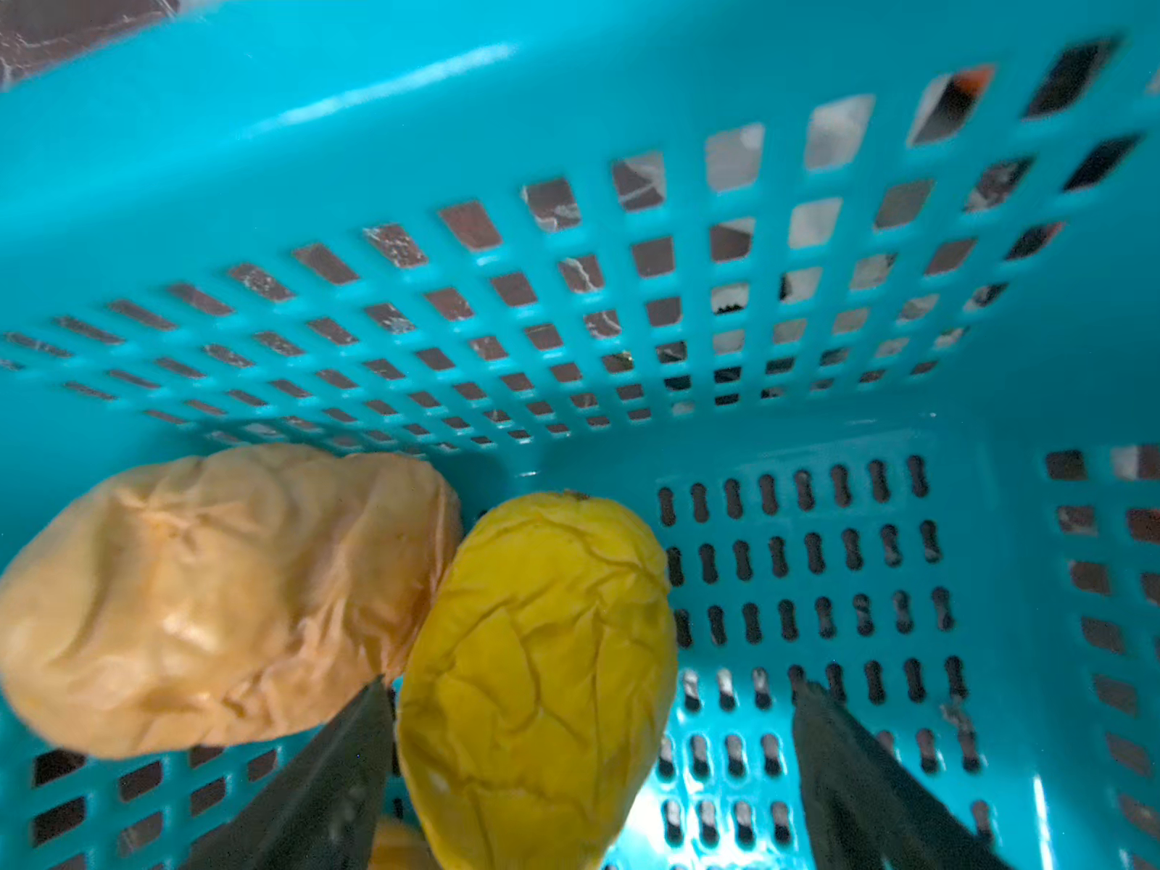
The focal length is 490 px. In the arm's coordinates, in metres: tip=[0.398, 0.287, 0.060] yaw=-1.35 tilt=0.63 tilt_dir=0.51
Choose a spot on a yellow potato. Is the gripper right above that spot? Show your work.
Yellow potato: at (544, 663)
Spot straight below the gripper: (591, 708)
Offset right in the picture ≈ -0.008 m
Offset up in the picture ≈ 0.010 m
Picture right, in the arm's axes = (cos(yaw), sin(yaw)) = (cos(-1.35), sin(-1.35)) = (0.219, -0.976)
Picture up, in the arm's axes = (-sin(yaw), cos(yaw)) = (0.976, 0.219)
Move = offset right × picture right + offset up × picture up = -0.008 × (0.219, -0.976) + 0.010 × (0.976, 0.219) = (0.008, 0.010) m
Goal = tip + move = (0.398, 0.287) + (0.008, 0.010) = (0.406, 0.297) m
Length of the move = √(0.008² + 0.010²) = 0.013 m
Lined up (within 0.02 m)? 0.013 < 0.02, so yes
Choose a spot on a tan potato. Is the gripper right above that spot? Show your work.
Tan potato: at (205, 595)
Spot straight below the gripper: (591, 708)
Offset right in the picture ≈ -0.063 m
Offset up in the picture ≈ 0.022 m
Picture right, in the arm's axes = (cos(yaw), sin(yaw)) = (cos(-1.35), sin(-1.35)) = (0.219, -0.976)
Picture up, in the arm's axes = (-sin(yaw), cos(yaw)) = (0.976, 0.219)
Move = offset right × picture right + offset up × picture up = -0.063 × (0.219, -0.976) + 0.022 × (0.976, 0.219) = (0.008, 0.066) m
Goal = tip + move = (0.398, 0.287) + (0.008, 0.066) = (0.406, 0.353) m
Length of the move = √(0.008² + 0.066²) = 0.066 m
Lined up (within 0.02 m)? 0.066 ≥ 0.02, so no
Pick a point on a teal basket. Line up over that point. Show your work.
Teal basket: at (582, 114)
Spot straight below the gripper: (591, 708)
Offset right in the picture ≈ 0.011 m
Offset up in the picture ≈ 0.071 m
Picture right, in the arm's axes = (cos(yaw), sin(yaw)) = (cos(-1.35), sin(-1.35)) = (0.219, -0.976)
Picture up, in the arm's axes = (-sin(yaw), cos(yaw)) = (0.976, 0.219)
Move = offset right × picture right + offset up × picture up = 0.011 × (0.219, -0.976) + 0.071 × (0.976, 0.219) = (0.072, 0.005) m
Goal = tip + move = (0.398, 0.287) + (0.072, 0.005) = (0.470, 0.292) m
Length of the move = √(0.072² + 0.005²) = 0.072 m
Lined up before moving (within 0.02 m)? 0.072 ≥ 0.02, so no
